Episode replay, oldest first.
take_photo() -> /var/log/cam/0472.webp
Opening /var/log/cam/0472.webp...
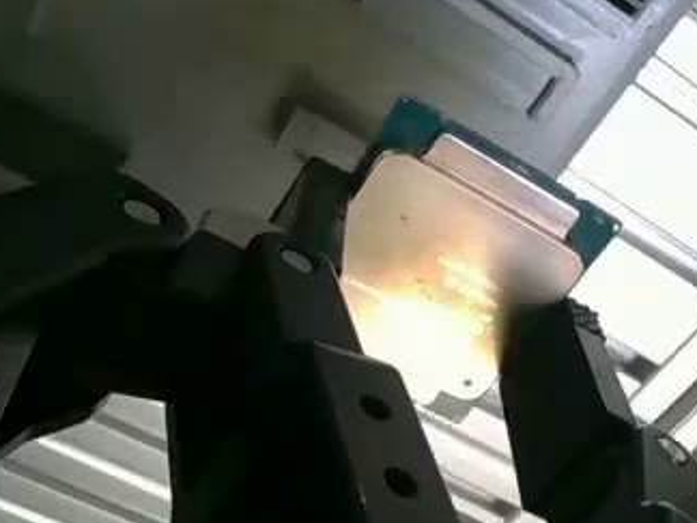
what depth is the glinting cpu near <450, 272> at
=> 14.2 cm from the camera.
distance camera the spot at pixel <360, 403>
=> Roughly 8.4 cm from the viewpoint.
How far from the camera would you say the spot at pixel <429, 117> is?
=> Looks like 13.5 cm.
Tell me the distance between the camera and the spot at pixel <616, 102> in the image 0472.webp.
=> Somewhere near 23.3 cm.
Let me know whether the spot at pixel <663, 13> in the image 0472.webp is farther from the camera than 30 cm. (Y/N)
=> N
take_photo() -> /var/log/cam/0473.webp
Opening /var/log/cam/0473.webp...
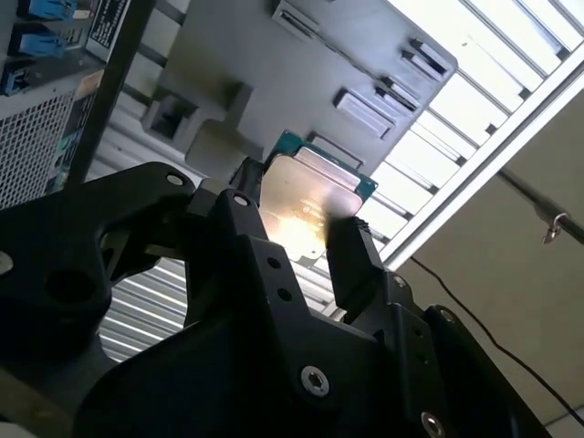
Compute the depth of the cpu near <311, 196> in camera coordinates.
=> The depth is 14.3 cm.
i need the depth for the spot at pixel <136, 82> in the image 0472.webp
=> 23.8 cm or so.
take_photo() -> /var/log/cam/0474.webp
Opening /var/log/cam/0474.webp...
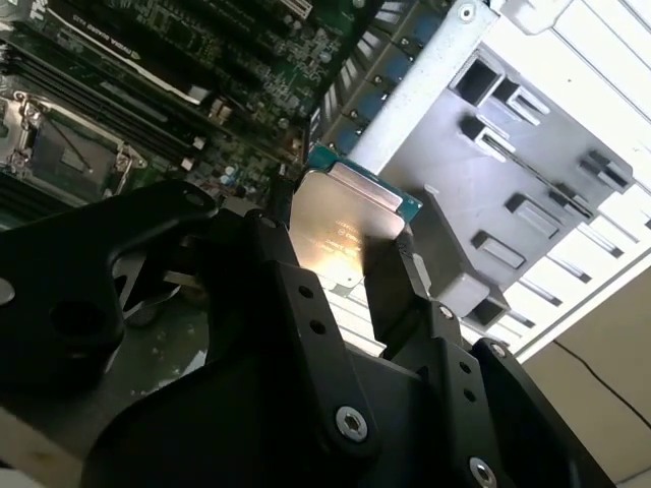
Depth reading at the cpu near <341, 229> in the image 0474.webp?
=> 14.8 cm or so.
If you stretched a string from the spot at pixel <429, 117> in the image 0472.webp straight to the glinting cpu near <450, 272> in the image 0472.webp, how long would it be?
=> Roughly 2.6 cm.
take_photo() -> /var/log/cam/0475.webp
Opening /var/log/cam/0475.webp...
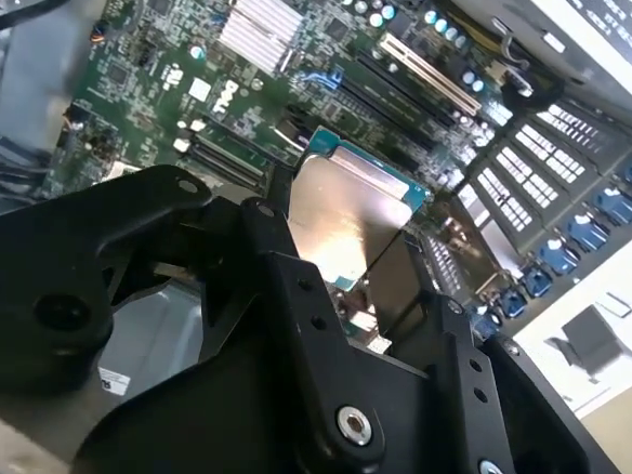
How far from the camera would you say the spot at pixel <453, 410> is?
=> Somewhere near 7.7 cm.
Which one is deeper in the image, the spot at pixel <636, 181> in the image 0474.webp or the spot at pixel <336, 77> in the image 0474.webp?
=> The spot at pixel <636, 181> in the image 0474.webp is farther.
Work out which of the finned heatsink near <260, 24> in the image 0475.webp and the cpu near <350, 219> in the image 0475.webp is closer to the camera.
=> Going with the cpu.
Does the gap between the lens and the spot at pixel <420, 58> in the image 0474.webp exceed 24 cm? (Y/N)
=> N
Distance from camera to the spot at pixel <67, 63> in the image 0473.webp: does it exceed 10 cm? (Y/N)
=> Y
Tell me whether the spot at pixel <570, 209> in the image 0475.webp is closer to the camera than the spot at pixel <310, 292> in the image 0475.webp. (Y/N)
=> N
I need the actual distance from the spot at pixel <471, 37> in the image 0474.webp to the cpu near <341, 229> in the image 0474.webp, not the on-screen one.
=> roughly 8.8 cm
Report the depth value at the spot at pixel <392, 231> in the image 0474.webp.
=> Close to 14.9 cm.
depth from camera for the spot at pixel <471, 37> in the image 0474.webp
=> Close to 15.1 cm.
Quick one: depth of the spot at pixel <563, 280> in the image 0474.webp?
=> Approximately 43.6 cm.
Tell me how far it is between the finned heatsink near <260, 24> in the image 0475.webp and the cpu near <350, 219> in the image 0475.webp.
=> Approximately 19.7 cm.
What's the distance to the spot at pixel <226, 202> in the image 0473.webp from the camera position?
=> Around 10.3 cm.
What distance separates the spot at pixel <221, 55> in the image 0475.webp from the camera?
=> It's about 29.9 cm away.
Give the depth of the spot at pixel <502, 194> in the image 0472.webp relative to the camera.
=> Looks like 13.8 cm.
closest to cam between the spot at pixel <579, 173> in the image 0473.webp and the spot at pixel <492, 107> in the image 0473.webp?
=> Going with the spot at pixel <492, 107> in the image 0473.webp.
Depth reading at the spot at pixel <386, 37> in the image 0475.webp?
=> Roughly 27.9 cm.
